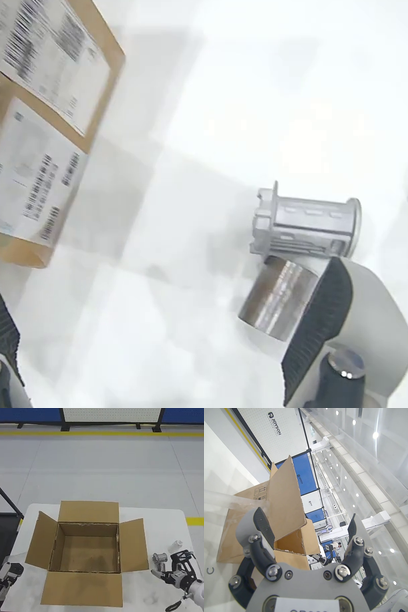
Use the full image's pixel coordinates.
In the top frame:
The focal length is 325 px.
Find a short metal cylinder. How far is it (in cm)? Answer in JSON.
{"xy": [272, 298], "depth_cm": 22.3}
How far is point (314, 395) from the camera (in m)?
0.071
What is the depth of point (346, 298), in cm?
8.4
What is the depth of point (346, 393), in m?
0.069
